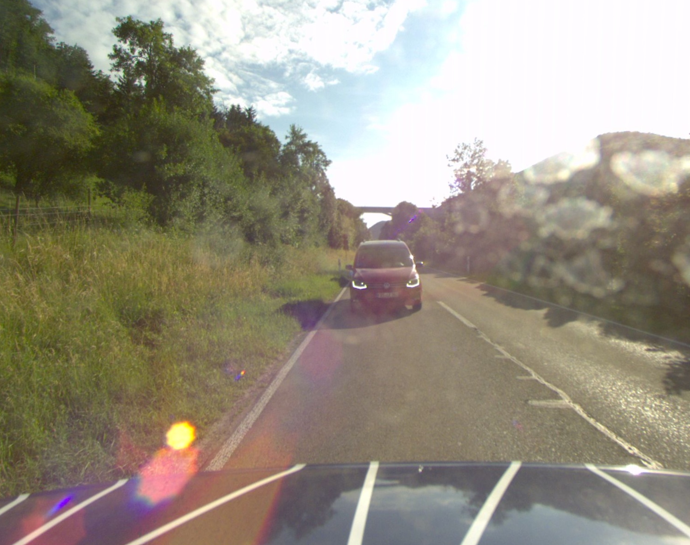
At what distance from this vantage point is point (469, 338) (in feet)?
24.5

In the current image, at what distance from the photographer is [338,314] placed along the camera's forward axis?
10.9 m

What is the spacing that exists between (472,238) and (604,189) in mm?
20920

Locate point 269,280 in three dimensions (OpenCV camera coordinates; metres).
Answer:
(-2.52, 0.24, 14.54)

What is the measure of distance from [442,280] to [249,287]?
39.5 feet

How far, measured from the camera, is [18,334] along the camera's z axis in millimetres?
5028

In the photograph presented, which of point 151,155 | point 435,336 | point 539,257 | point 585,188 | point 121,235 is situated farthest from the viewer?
point 539,257

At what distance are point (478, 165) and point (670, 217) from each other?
34.9 metres

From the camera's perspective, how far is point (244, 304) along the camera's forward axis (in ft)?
30.2

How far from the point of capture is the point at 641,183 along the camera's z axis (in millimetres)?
12727

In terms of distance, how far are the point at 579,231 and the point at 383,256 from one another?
9442 millimetres

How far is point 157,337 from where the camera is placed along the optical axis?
281 inches

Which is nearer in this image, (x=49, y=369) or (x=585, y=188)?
(x=49, y=369)

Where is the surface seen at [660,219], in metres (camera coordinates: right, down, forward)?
(7.79, -1.30, 9.75)

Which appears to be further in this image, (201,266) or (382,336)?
(201,266)

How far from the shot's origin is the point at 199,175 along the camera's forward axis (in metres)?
14.3

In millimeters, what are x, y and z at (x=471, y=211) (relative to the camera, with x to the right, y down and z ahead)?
(13261, -6421, 42634)

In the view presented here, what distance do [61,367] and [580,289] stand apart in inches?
702

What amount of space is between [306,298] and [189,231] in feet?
15.3

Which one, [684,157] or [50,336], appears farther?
[684,157]

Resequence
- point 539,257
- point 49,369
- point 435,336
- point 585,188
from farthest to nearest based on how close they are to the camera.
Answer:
point 539,257
point 585,188
point 435,336
point 49,369

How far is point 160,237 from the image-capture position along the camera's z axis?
13.0 m

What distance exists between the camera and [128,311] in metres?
7.12
